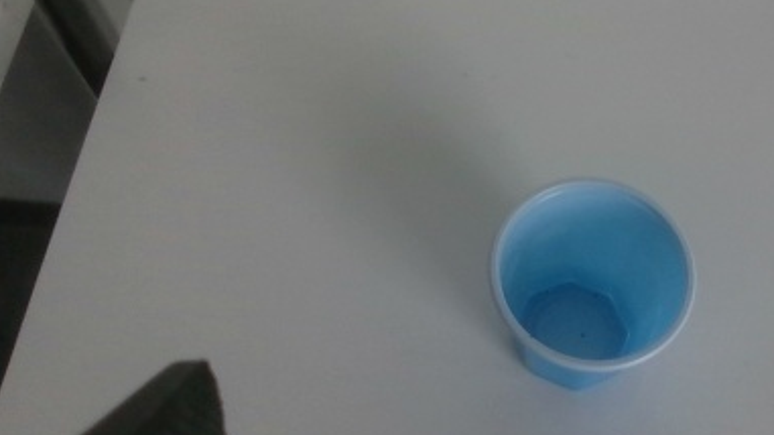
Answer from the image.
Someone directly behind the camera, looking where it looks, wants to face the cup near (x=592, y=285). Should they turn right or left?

Right.

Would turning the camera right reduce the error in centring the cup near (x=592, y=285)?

Yes.

